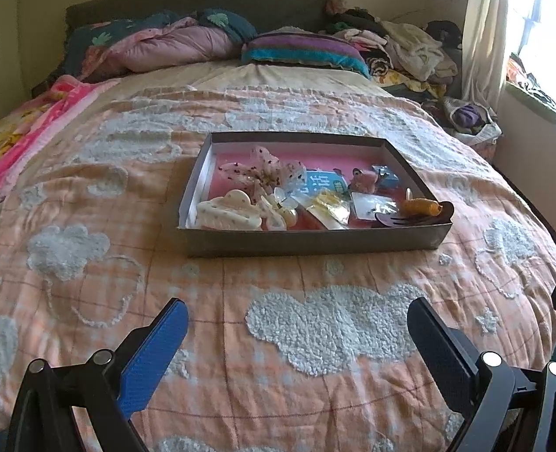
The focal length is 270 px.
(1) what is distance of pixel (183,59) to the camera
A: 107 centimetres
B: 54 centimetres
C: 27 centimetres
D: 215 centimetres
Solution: A
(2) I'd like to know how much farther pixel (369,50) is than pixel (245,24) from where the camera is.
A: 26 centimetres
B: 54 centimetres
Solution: A
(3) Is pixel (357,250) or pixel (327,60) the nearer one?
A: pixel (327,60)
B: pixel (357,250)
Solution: B
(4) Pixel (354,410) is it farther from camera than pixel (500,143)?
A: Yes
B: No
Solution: B
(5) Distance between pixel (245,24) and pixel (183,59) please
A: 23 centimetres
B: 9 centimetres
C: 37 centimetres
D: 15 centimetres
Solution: C
